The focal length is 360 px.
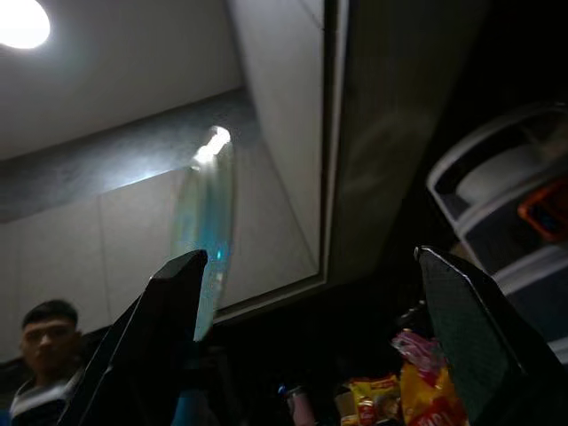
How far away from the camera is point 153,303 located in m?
0.08

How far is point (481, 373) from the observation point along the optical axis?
0.238ft

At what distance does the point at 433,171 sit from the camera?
0.70 metres

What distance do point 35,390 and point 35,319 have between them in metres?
0.20

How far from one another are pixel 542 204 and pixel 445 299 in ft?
1.83

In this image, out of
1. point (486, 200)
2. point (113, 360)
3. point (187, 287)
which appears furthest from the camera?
point (486, 200)

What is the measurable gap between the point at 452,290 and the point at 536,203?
561 millimetres

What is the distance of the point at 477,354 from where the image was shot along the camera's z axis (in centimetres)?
7.4

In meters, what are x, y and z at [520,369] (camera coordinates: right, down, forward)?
(0.042, 0.030, 0.063)

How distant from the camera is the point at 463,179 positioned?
674 millimetres

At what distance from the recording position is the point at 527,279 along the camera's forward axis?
530 millimetres

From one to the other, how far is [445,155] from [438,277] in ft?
2.14

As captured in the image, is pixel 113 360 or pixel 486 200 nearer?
pixel 113 360

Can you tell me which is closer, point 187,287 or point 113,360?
point 113,360

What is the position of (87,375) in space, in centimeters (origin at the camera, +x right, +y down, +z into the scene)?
(-3.6, 3.2, 6.5)

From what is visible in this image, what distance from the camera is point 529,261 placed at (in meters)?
0.53

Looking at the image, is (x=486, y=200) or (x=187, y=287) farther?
(x=486, y=200)

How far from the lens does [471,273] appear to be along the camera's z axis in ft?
0.28

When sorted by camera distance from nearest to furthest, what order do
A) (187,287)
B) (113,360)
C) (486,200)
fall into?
(113,360) → (187,287) → (486,200)

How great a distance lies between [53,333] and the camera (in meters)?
1.09

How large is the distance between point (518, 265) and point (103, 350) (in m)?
0.62

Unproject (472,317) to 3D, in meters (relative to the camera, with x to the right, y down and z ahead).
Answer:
(0.041, 0.025, 0.078)
